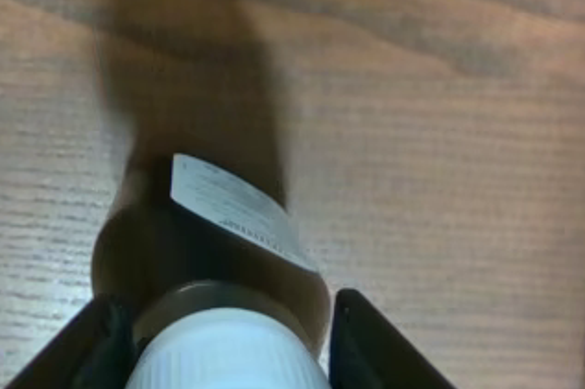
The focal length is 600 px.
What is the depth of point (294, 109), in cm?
17.9
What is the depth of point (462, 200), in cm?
18.5
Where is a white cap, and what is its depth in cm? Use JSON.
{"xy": [229, 382], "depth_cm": 7.0}
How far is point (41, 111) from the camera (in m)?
0.175
